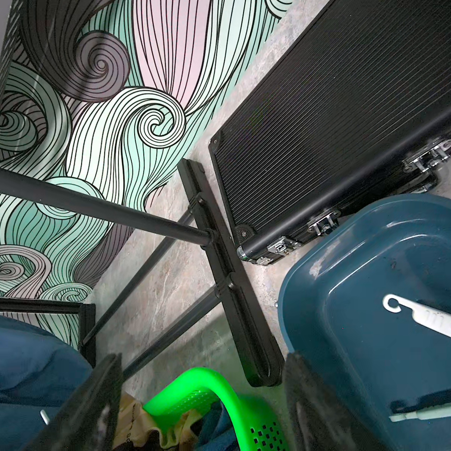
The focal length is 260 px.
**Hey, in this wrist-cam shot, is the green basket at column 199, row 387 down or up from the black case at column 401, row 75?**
down

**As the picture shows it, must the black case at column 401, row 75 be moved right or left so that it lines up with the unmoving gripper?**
left

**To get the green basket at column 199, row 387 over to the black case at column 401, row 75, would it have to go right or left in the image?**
right

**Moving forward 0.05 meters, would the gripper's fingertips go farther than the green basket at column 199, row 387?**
no

